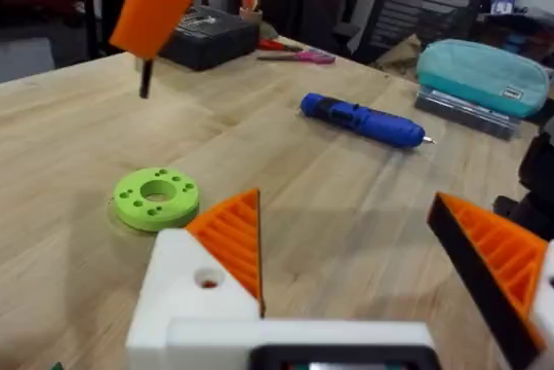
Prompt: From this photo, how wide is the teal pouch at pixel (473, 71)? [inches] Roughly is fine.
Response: 5

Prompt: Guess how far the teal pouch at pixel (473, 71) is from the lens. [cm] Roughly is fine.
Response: 73

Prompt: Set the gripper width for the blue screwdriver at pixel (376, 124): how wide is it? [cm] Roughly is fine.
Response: 4

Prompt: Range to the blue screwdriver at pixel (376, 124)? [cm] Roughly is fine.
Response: 60

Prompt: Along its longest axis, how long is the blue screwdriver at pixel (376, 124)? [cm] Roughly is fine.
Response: 24

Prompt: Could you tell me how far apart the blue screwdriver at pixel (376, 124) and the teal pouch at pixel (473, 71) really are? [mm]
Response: 291

